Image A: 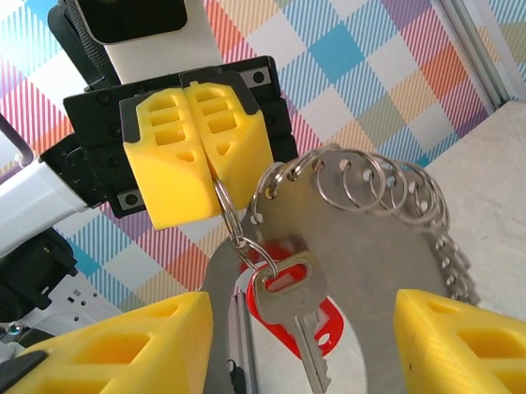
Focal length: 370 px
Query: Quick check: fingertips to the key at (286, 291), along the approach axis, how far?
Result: Roughly 3.2 centimeters ahead of the tips.
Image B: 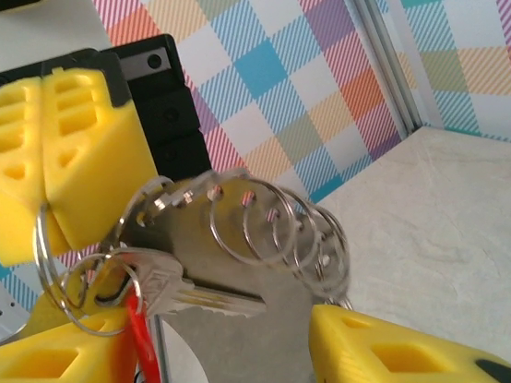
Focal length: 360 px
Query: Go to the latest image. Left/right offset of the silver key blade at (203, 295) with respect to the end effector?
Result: My estimate is 0.5 centimeters left.
